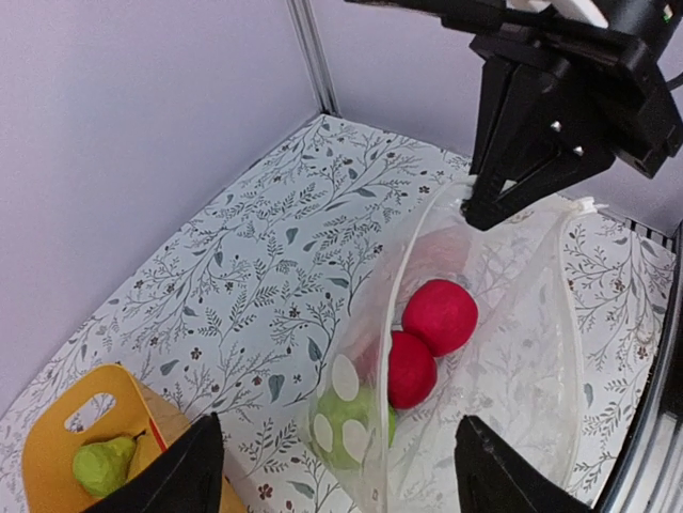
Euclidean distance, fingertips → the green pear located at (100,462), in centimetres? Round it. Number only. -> 39
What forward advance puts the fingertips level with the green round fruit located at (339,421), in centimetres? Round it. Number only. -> 9
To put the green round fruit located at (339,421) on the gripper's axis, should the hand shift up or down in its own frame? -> down
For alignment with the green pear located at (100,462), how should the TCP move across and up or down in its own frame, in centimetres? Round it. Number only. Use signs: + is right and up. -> [-27, -26]
